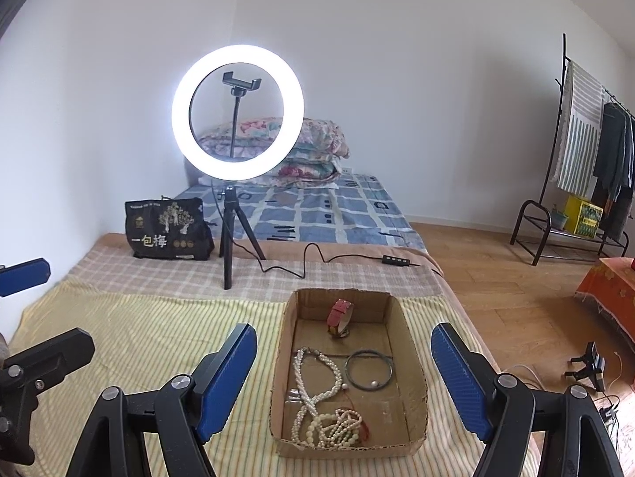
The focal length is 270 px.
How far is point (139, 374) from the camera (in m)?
0.29
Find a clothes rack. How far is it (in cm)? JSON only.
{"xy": [541, 224], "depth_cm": 150.0}
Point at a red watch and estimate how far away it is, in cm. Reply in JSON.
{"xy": [338, 319], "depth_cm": 39.0}
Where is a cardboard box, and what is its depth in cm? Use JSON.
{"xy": [394, 413], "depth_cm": 30.1}
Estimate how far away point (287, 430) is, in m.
0.27
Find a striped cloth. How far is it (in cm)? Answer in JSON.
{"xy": [150, 339], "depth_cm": 35.0}
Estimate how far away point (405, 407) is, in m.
0.31
